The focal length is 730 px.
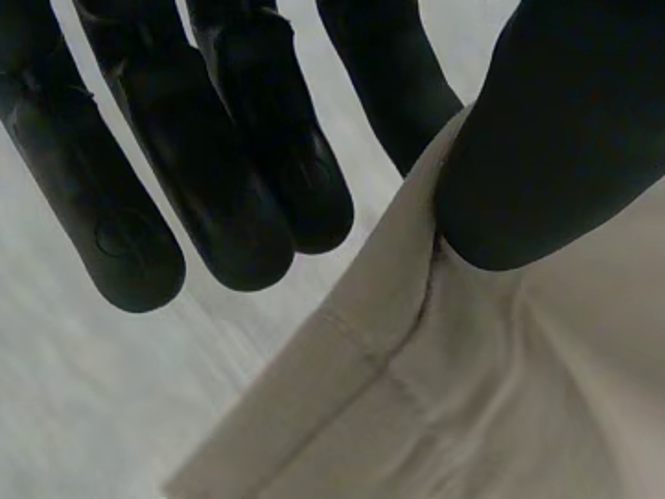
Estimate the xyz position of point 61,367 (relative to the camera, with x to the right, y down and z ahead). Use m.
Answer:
(-0.233, 0.102, 0.616)

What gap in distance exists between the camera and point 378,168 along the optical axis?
2.584 feet

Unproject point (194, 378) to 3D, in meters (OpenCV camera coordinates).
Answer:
(-0.129, 0.121, 0.672)

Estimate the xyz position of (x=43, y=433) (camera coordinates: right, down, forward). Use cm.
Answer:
(-24.6, 15.7, 60.4)

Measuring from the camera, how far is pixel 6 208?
60.6 centimetres

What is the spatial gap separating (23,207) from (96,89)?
0.12m

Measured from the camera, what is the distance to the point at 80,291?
629 millimetres

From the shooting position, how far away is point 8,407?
23.34 inches

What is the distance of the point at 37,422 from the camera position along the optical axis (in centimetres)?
60.3

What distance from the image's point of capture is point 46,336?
24.10 inches

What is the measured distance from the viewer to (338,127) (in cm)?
76.6

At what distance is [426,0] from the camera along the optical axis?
0.84 metres

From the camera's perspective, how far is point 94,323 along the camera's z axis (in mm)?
632
